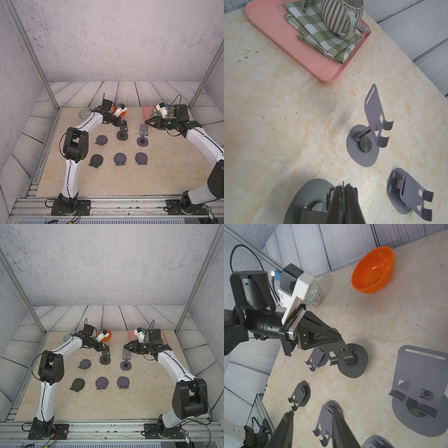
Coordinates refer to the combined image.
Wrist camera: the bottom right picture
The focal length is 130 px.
| pixel (353, 254) distance to camera (millimeters) | 490 |
| the dark grey phone stand at pixel (353, 360) distance to camera (millimeters) | 303 |
| the opened purple stand at pixel (423, 379) distance to camera (millimeters) | 196 |
| pixel (446, 363) distance to camera (millimeters) | 176 |
| pixel (290, 288) distance to camera (millimeters) | 182 |
| pixel (274, 335) distance to camera (millimeters) | 219 |
